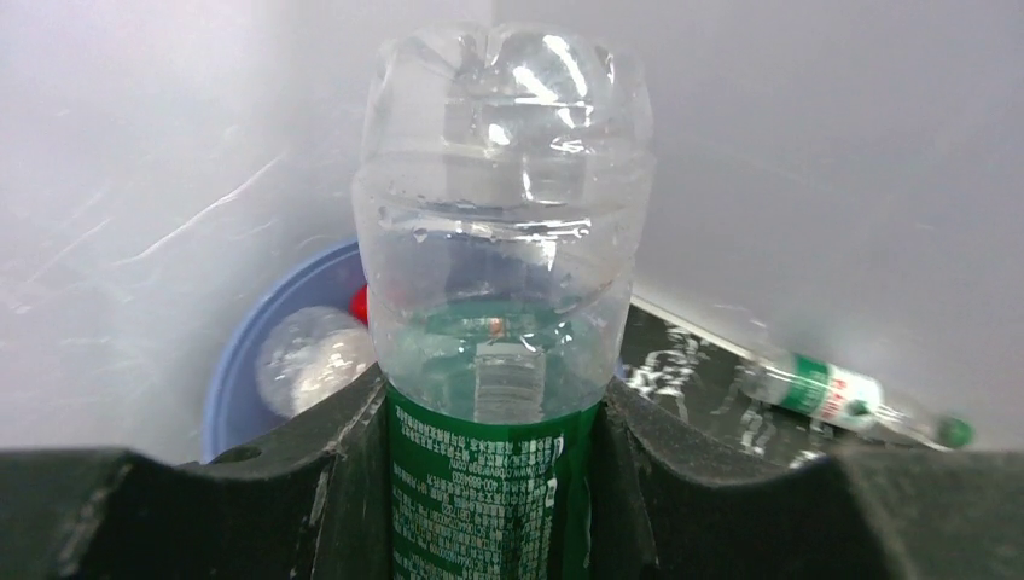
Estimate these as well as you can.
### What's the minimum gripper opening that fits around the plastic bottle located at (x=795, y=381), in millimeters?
58 mm.

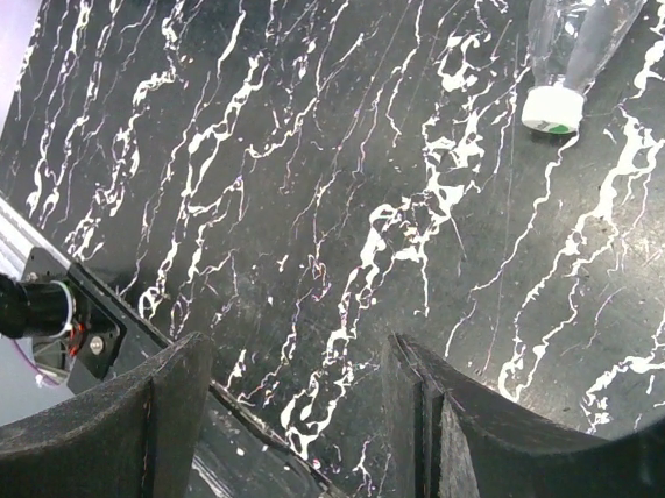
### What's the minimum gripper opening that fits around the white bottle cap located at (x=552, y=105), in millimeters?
32 mm.

